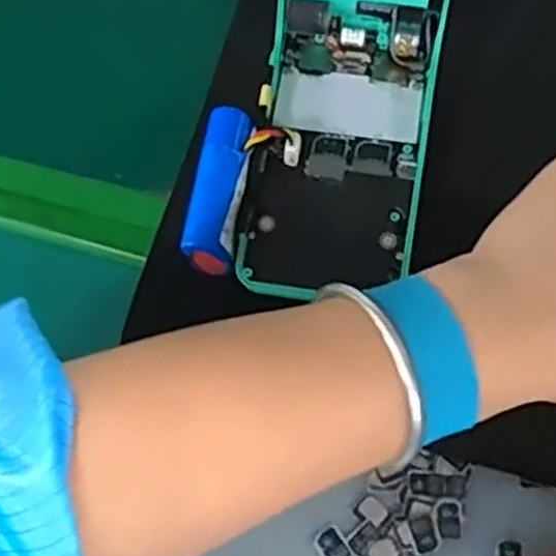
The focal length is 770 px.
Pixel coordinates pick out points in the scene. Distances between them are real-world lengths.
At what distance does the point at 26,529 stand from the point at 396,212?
0.671 ft

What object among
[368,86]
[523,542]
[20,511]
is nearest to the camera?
[20,511]

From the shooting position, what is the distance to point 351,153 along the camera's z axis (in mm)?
349

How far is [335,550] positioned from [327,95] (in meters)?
0.203

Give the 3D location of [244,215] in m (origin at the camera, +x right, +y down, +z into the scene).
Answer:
(-0.014, -0.027, 0.334)

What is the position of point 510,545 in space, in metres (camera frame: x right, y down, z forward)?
(0.096, 0.110, 0.324)

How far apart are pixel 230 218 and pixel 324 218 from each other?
0.142 ft

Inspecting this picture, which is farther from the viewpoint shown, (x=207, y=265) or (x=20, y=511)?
(x=207, y=265)

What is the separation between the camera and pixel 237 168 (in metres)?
0.326

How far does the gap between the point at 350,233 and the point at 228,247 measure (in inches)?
2.14

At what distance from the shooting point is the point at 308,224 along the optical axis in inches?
13.30

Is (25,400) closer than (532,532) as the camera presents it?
Yes

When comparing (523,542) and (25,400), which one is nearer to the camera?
(25,400)

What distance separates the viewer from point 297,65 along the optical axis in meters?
0.366

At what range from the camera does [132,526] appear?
0.231 meters

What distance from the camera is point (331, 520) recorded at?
0.330m

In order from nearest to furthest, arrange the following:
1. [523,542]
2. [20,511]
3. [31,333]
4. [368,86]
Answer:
[20,511] < [31,333] < [523,542] < [368,86]

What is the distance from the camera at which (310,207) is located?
0.341 metres

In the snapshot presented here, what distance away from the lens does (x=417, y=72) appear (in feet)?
1.194

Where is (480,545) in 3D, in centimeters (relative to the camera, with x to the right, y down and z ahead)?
(8.4, 11.0, 32.6)

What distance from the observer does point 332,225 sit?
0.337 m

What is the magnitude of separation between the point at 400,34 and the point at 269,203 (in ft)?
0.315

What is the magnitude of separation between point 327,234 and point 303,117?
61mm
